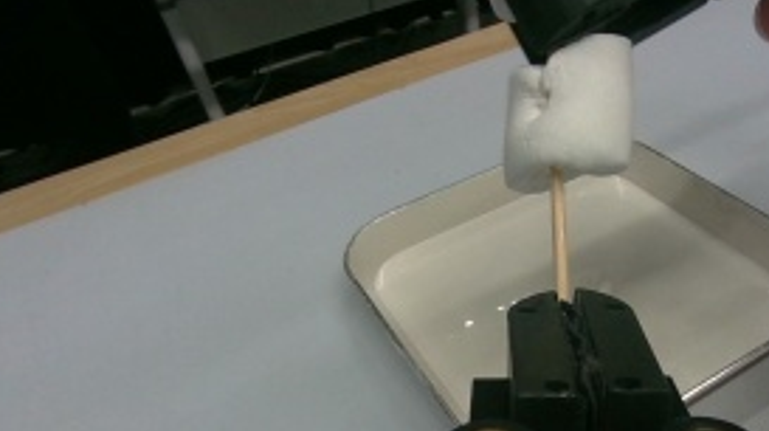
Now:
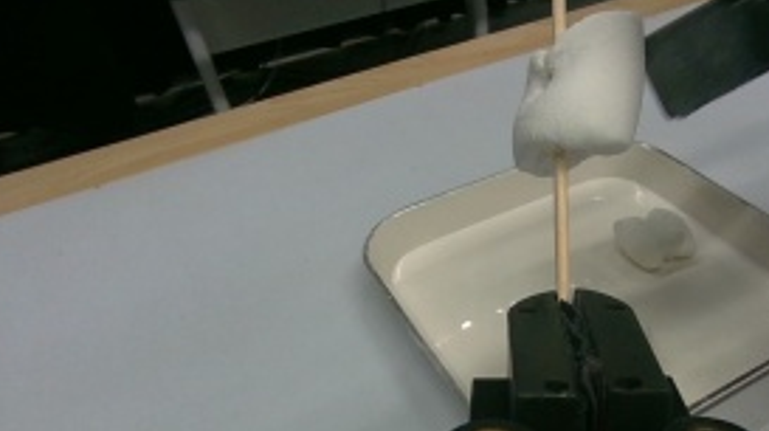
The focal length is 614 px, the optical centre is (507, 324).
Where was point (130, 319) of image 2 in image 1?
[118, 336]
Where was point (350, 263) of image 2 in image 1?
[332, 271]
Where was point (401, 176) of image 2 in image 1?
[384, 180]
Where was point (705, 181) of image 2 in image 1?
[686, 173]
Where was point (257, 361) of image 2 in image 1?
[243, 373]
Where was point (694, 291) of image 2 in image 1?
[677, 285]
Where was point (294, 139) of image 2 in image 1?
[278, 147]
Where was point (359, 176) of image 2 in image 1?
[342, 182]
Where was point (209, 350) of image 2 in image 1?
[196, 364]
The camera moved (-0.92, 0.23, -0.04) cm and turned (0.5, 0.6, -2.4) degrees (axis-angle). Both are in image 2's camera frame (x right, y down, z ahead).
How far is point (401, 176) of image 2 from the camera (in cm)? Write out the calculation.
In image 1: (384, 180)
Lens distortion: small
With the camera's turn undone = (384, 180) rotated by (-0.5, -0.6, 2.4) degrees = (384, 180)
Disparity in x = 384 - 401 = -17 px
Pixels from centre = 384 - 507 = -123 px
Depth = (focal length * move right - pixels from centre * move ahead) / disparity = (614 * (-0.92) - (-123) * (-0.04)) / (-17) = (-564.88 - 4.92) / (-17) = -569.8 / (-17) = 33.5 cm
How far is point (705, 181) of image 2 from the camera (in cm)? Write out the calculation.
In image 1: (686, 173)
Lens distortion: small
With the camera's turn undone = (686, 173) rotated by (-0.5, -0.6, 2.4) degrees = (685, 187)
Disparity in x = 685 - 705 = -20 px
Pixels from centre = 685 - 507 = 178 px
Depth = (focal length * move right - pixels from centre * move ahead) / disparity = (614 * (-0.92) - 178 * (-0.04)) / (-20) = (-564.88 - (-7.12)) / (-20) = -557.76 / (-20) = 27.9 cm
